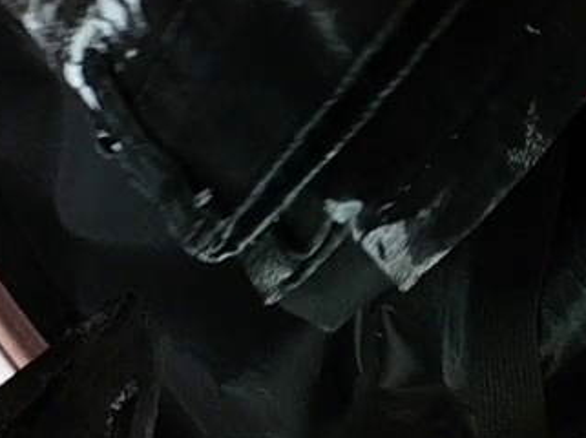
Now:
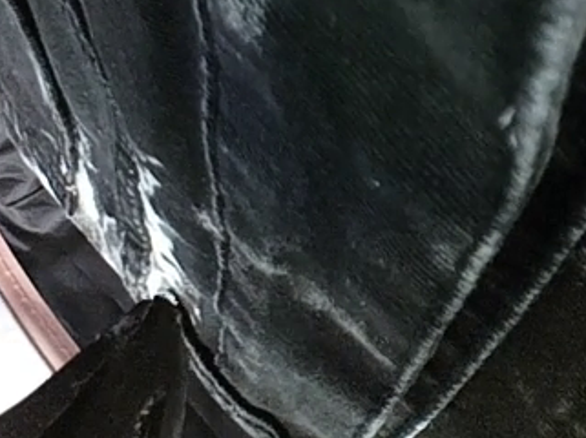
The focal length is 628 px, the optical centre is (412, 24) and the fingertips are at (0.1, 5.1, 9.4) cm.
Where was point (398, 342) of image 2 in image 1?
[372, 16]
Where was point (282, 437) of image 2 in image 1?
[187, 174]
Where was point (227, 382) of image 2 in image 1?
[144, 121]
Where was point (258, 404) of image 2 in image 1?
[171, 141]
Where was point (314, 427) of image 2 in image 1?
[232, 152]
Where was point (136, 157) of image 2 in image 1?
out of view
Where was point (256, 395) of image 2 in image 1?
[172, 131]
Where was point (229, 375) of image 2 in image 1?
[147, 113]
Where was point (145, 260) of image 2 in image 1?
[85, 8]
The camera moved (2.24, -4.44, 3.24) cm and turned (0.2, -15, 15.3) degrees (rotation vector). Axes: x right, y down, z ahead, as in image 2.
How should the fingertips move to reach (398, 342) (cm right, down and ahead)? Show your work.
In image 1: (372, 16)
Lens distortion: too large to triangulate
Depth by eye ≈ 7.5 cm
Right of the camera ≈ -0.2 cm
Down from the camera ≈ 4.2 cm
From the fingertips = (right, down, depth) − fingertips = (-0.2, 4.2, 7.5) − (0.1, 5.1, 9.4) = (-0.3, -0.9, -1.9) cm
If I closed now, would that point be between the fingertips? maybe
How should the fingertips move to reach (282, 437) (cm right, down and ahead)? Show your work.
In image 1: (187, 174)
Lens distortion: too large to triangulate
Depth by eye ≈ 12.1 cm
Right of the camera ≈ -3.0 cm
Down from the camera ≈ 9.5 cm
From the fingertips = (right, down, depth) − fingertips = (-3.0, 9.5, 12.1) − (0.1, 5.1, 9.4) = (-3.1, 4.4, 2.7) cm
If I closed now, would that point be between the fingertips? no
